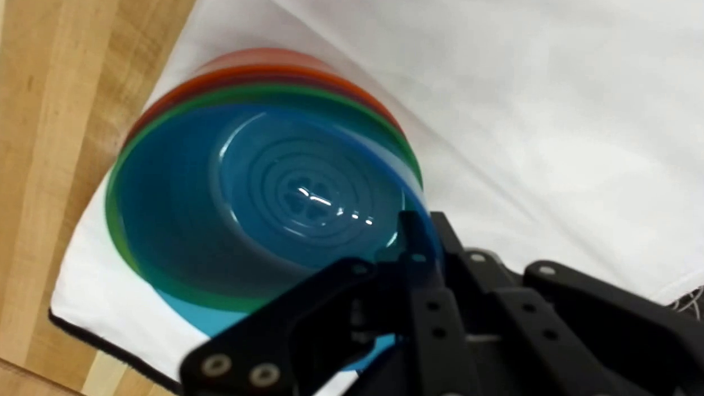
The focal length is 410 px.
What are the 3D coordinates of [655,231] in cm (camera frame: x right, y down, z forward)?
(16.3, 1.8, 22.2)

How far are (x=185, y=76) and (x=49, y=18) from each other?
0.248ft

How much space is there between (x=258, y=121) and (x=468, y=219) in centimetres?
12.5

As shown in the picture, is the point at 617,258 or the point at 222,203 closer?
the point at 222,203

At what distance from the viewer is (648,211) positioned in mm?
216

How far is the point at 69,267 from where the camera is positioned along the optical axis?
0.938ft

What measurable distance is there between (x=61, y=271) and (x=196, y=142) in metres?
0.187

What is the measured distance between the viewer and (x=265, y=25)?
0.195m

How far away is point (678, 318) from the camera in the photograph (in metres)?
0.101

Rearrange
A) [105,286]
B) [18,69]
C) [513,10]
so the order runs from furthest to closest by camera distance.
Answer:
[105,286] → [18,69] → [513,10]

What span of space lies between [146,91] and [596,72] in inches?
8.91

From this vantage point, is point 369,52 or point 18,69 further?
point 18,69

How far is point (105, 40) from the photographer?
215 millimetres

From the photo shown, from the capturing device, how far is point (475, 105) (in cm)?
20.1

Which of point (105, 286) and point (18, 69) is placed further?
point (105, 286)

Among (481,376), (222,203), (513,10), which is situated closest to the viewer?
(481,376)

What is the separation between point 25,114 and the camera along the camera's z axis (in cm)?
24.2

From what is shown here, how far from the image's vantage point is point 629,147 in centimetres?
20.2

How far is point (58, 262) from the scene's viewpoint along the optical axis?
0.984 ft

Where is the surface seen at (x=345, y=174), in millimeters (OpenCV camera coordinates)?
(-3, -11, 200)

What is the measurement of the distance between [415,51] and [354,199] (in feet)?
0.248

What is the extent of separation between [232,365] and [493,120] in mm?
169

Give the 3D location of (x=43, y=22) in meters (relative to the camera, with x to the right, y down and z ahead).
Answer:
(-0.160, -0.091, 0.214)
